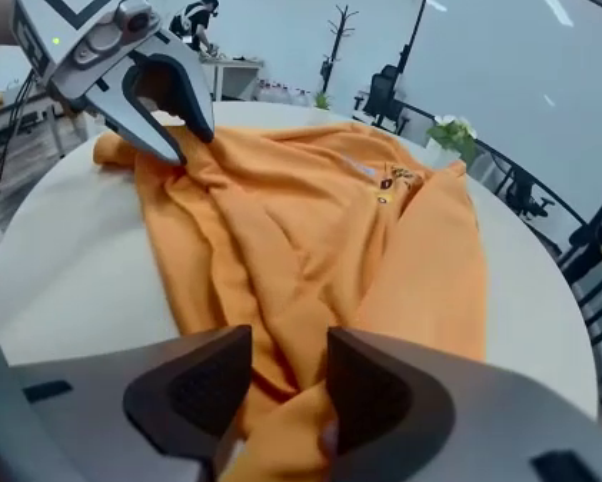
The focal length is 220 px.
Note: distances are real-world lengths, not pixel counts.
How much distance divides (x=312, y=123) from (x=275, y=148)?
330 mm

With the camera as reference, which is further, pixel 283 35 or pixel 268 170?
pixel 283 35

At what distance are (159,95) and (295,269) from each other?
0.212 metres

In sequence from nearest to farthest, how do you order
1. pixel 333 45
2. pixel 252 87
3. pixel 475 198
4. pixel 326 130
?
pixel 326 130
pixel 475 198
pixel 333 45
pixel 252 87

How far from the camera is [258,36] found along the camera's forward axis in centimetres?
243.9

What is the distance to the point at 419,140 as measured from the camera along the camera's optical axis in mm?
2563

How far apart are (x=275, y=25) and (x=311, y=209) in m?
3.733

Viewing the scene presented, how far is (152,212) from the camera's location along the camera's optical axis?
0.561 feet

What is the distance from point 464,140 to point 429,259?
0.434 m

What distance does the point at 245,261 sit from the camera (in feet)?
0.503

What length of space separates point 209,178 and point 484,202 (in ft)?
1.977

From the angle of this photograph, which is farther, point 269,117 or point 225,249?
point 269,117

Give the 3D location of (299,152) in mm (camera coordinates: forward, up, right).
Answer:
(273, 118, -1)

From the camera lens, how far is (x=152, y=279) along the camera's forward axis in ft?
0.452

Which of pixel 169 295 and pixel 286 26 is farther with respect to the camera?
pixel 286 26

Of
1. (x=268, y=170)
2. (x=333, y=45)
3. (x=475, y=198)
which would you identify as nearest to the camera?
(x=268, y=170)

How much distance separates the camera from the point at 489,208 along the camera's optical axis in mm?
428

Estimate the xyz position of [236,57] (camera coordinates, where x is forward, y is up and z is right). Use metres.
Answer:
(2.739, 2.989, -1.032)

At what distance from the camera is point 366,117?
214.8 cm

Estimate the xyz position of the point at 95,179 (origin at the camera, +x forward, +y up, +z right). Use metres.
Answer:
(0.190, 0.070, -0.247)

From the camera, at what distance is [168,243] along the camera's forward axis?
0.502 feet

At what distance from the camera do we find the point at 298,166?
0.268 m

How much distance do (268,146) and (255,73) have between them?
3.679 metres
